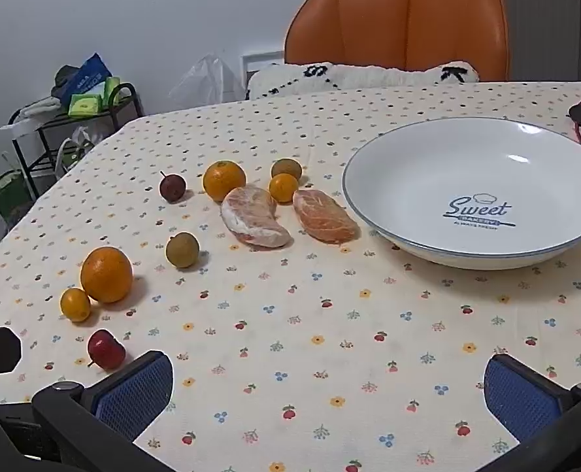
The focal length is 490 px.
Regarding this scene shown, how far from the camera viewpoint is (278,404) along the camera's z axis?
25.4cm

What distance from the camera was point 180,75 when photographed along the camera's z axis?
1.956 metres

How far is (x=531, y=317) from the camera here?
0.878 ft

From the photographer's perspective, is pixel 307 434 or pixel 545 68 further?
pixel 545 68

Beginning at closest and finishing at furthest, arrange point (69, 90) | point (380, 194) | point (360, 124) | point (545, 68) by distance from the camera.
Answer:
point (380, 194)
point (360, 124)
point (545, 68)
point (69, 90)

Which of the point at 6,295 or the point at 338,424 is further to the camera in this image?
the point at 6,295

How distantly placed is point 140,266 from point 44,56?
210.1 cm

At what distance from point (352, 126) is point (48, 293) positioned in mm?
365

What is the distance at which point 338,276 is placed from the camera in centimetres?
33.4

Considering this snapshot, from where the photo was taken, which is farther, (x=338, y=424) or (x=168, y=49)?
(x=168, y=49)

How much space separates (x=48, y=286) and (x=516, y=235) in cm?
38.3

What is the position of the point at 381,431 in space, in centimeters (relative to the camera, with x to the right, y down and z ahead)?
(4.5, 9.8, 22.8)

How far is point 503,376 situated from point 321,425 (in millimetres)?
144

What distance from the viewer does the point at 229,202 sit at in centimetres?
40.0

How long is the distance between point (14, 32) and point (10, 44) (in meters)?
0.072

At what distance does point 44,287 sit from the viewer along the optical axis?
1.276ft

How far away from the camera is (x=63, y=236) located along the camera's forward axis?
454 mm

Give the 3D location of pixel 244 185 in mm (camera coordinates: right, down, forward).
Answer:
(-42, -46, 448)

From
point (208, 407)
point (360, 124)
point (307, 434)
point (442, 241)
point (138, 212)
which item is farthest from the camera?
point (360, 124)

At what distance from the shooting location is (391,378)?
0.834 feet

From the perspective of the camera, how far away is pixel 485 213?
0.355m

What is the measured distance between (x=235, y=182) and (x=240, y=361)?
0.197 m

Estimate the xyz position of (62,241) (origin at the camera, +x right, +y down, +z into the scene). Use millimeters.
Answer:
(-227, 5, 448)
